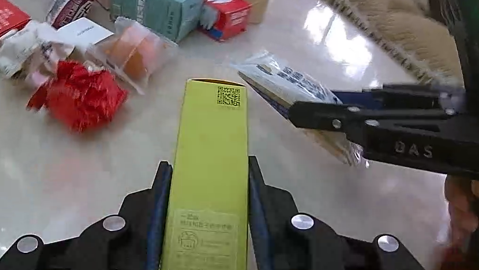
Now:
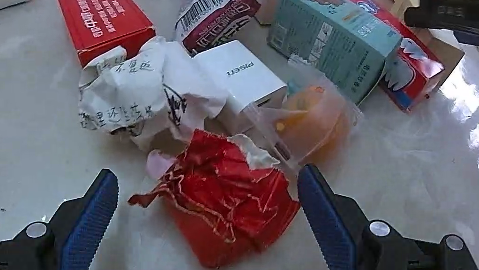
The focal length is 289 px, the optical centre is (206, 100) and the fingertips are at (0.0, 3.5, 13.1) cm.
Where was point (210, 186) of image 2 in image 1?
[68, 84]
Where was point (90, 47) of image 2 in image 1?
out of view
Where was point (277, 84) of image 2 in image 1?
[108, 34]
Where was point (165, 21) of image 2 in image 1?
[40, 15]
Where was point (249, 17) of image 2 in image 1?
[90, 1]
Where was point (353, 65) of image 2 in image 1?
[164, 15]
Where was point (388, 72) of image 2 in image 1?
[200, 18]
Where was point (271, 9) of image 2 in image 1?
out of view
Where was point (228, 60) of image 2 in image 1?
[78, 27]
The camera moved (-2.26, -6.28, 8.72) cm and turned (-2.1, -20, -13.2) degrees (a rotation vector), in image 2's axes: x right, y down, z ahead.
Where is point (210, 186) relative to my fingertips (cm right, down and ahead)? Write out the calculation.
Same point in image 1: (68, 84)
Lens distortion: noticeable, but triangulation still works here
Without the rotation = (68, 84) rotated by (2.1, 20, 13.2) degrees = (185, 58)
Shift in y = 58 - 186 = -128 px
Pixels from centre = 58 - 100 = -42 px
Depth = (focal length * move down - pixels from centre * move ahead) / shift = (289 * (-6.28) - (-42) * 8.72) / (-128) = (-1814.92 - (-366.24)) / (-128) = -1448.68 / (-128) = 11.3 cm
Right of the camera ~ 0.2 cm
Down from the camera ~ 3.5 cm
From the fingertips = (right, down, depth) - fingertips = (0.2, 3.5, 11.3) - (0.0, 3.5, 13.1) = (0.2, 0.0, -1.8) cm
Would closing now pinch that exact spot? yes
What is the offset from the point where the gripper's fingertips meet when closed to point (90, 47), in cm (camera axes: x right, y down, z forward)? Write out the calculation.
Same point in image 1: out of view, so can't triangulate
Depth ~ 14.4 cm
Right of the camera ~ -6.2 cm
Down from the camera ~ -2.8 cm
From the fingertips = (right, down, depth) - fingertips = (-6.2, -2.8, 14.4) - (0.0, 3.5, 13.1) = (-6.2, -6.3, 1.3) cm
Would closing now pinch that exact spot? no
